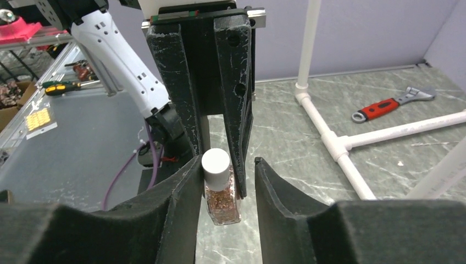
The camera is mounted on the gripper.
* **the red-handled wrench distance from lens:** 59.9 centimetres.
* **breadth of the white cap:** 1.4 centimetres.
